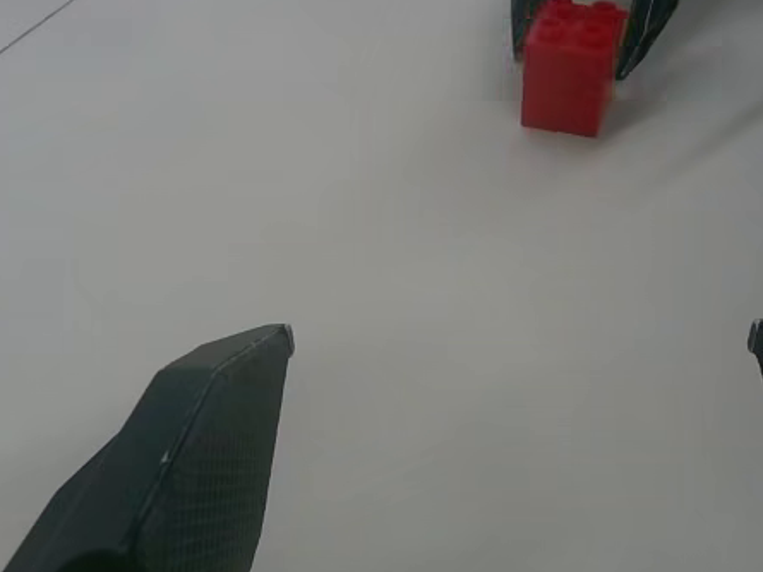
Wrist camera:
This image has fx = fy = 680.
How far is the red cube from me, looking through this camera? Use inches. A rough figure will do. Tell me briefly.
Approximately 9 inches.
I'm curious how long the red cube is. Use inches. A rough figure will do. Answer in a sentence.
I'd put the red cube at 2 inches.
